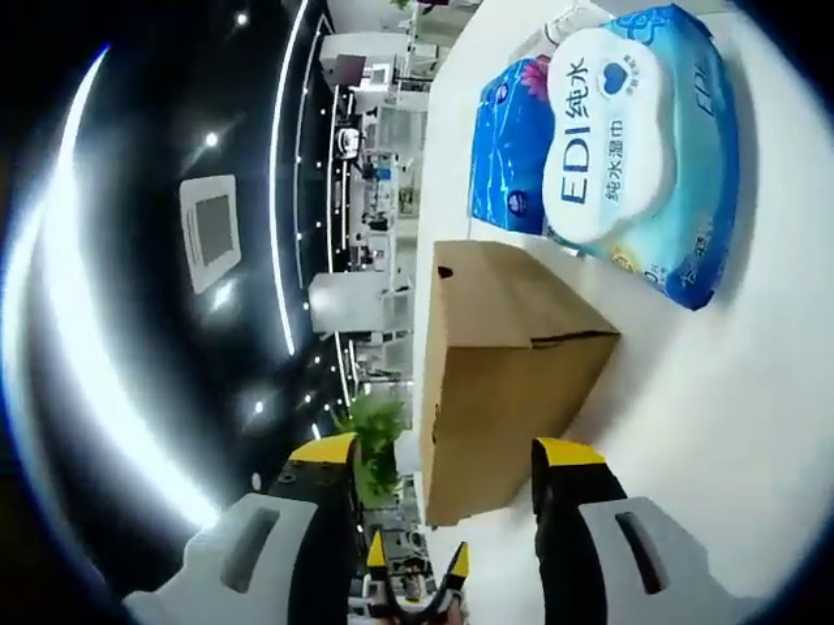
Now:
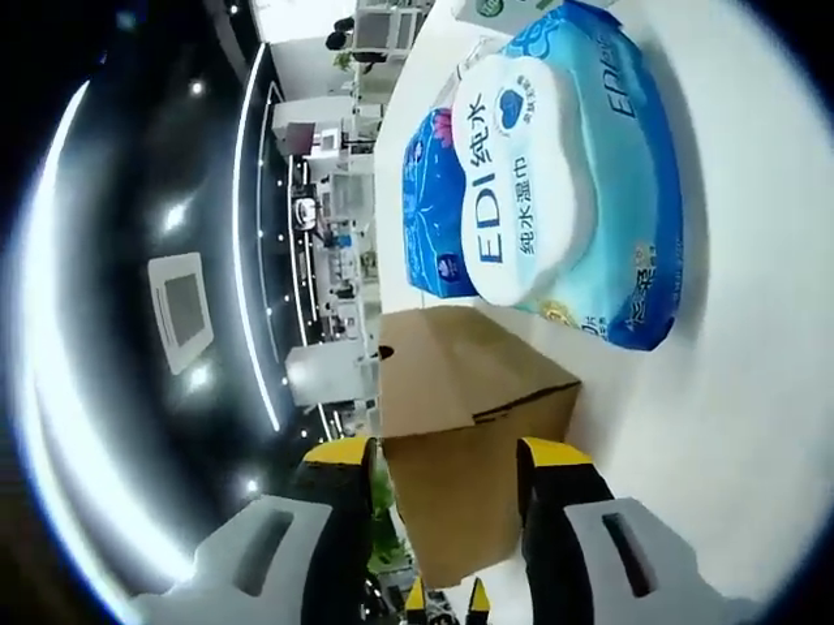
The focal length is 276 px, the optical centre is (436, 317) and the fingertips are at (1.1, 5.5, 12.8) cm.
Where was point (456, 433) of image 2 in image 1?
[509, 353]
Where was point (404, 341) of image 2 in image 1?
[461, 266]
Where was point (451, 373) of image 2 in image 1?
[511, 297]
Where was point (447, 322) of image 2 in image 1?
[500, 255]
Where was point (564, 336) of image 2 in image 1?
[613, 287]
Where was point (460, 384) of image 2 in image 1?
[515, 310]
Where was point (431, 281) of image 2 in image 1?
[497, 214]
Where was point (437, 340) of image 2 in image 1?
[492, 268]
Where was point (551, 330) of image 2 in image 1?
[601, 279]
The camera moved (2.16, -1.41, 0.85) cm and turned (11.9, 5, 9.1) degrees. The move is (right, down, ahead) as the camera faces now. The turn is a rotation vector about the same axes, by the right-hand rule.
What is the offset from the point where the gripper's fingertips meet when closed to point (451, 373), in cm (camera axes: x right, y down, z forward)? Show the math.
In image 1: (511, 297)
Lens distortion: small
Without the rotation = (511, 297) rotated by (-11.9, -5, -9.1) degrees = (486, 345)
Parallax in x = 486 - 451 = 35 px
Pixels from centre = 486 - 436 = 50 px
Depth = (focal length × move right - pixels from centre × move ahead) / parallax = (276 × 2.16 - 50 × 0.85) / 35 = (596.16 - 42.5) / 35 = 553.66 / 35 = 15.8 cm
Right of the camera = (x - centre x) × depth / focal length = (451 - 436) × 15.8 / 276 = 0.9 cm
Down from the camera = (y - centre y) × depth / focal length = (373 - 317) × 15.8 / 276 = 3.2 cm
From the fingertips = (right, down, depth) - fingertips = (0.9, 3.2, 15.8) - (1.1, 5.5, 12.8) = (-0.2, -2.3, 3.0) cm
Between the fingers? no
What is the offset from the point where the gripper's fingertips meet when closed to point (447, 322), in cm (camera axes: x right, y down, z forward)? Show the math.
In image 1: (500, 255)
Lens distortion: too large to triangulate
Estimated depth ≈ 23.8 cm
Right of the camera = (x - centre x) × depth / focal length = (447 - 436) × 23.8 / 276 = 0.9 cm
Down from the camera = (y - centre y) × depth / focal length = (322 - 317) × 23.8 / 276 = 0.4 cm
From the fingertips = (right, down, depth) - fingertips = (0.9, 0.4, 23.8) - (1.1, 5.5, 12.8) = (-0.2, -5.1, 11.0) cm
Between the fingers? no
